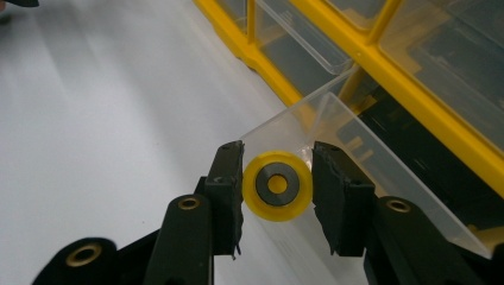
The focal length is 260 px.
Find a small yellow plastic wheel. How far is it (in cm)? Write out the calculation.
Location: (277, 175)
Edge pixels: (277, 151), (277, 221)
Size in the image = 221 − 151 = 70 px
True size ≈ 2.3 cm
Distance from the camera = focal length × true size / size in the image = 260 × 2.3 / 70 = 8.5 cm
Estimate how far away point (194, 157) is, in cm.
24.4
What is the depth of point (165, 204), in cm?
22.5
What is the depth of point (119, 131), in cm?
25.5
